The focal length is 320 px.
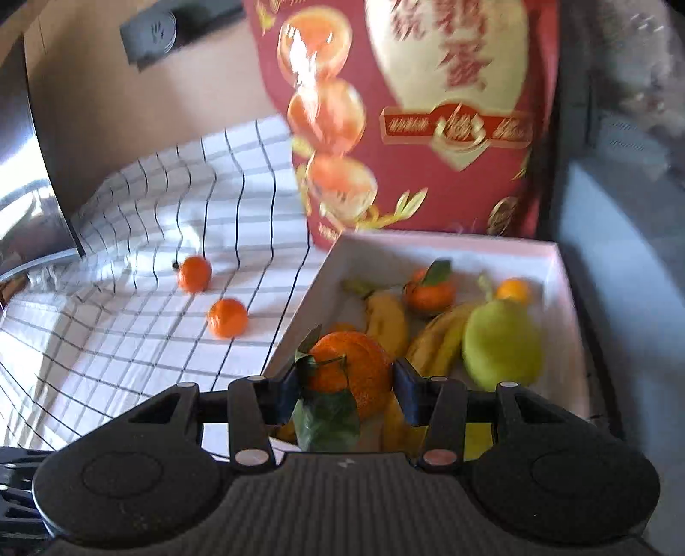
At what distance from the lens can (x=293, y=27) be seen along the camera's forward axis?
201mm

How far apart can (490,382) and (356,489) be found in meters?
0.17

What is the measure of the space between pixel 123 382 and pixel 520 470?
0.39 m

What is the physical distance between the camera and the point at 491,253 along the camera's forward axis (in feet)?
0.83

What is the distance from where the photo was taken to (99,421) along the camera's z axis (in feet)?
0.83

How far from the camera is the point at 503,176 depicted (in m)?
0.22

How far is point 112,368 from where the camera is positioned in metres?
0.31

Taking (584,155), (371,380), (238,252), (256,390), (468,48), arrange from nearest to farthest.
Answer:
(256,390) → (371,380) → (468,48) → (584,155) → (238,252)

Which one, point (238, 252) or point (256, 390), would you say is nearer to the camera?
point (256, 390)

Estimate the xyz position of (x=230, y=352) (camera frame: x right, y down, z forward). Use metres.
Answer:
(-0.117, 0.067, 0.300)

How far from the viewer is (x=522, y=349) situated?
180 millimetres

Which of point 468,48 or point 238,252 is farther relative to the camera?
point 238,252

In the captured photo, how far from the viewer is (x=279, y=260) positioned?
15.63 inches

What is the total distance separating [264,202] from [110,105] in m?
0.33

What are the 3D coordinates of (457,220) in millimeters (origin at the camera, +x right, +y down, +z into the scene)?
(95, -56, 260)

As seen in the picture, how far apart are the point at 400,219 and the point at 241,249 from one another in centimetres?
22.1

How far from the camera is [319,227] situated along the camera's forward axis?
0.36m

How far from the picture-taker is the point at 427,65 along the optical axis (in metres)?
0.19

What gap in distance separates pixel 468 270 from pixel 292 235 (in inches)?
8.80

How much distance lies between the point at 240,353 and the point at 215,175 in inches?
10.60

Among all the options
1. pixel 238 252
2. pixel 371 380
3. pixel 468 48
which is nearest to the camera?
pixel 371 380

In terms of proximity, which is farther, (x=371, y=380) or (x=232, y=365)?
(x=232, y=365)

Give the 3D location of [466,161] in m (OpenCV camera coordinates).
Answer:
(0.094, -0.097, 0.224)
